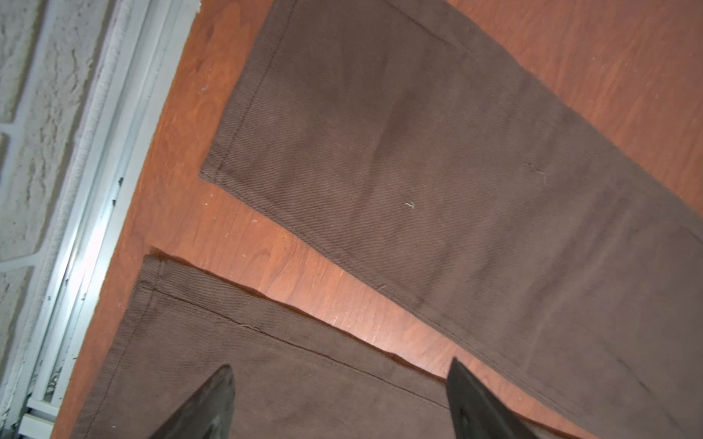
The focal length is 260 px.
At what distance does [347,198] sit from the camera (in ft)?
0.74

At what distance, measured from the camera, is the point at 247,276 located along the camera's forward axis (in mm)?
225

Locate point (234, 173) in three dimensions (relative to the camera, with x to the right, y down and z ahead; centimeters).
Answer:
(-10.0, -3.6, 21.7)

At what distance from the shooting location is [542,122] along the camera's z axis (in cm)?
23.6

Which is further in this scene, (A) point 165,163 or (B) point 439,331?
(B) point 439,331

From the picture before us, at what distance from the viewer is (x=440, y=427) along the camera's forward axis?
0.827 feet

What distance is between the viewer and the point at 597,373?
0.855 ft

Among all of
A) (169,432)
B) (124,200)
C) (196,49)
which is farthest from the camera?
(124,200)

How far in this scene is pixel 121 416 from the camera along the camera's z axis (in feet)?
0.74

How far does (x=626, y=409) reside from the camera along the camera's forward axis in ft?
0.88

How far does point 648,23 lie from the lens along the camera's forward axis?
23.7 centimetres

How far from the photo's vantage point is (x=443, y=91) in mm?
227

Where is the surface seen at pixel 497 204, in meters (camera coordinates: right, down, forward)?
(0.132, -0.012, 0.238)

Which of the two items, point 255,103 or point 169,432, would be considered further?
point 255,103

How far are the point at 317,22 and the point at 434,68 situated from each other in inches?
4.05

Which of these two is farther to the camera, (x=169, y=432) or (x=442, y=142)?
(x=442, y=142)

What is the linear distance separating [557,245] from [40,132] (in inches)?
18.02

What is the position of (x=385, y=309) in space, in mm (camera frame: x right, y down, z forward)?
(31, 78, 238)

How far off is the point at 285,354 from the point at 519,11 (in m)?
0.35

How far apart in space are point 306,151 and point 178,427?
18.9 centimetres

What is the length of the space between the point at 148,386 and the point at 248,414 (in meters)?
0.10

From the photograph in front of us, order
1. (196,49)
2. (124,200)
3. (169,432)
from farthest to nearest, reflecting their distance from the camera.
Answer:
1. (124,200)
2. (196,49)
3. (169,432)
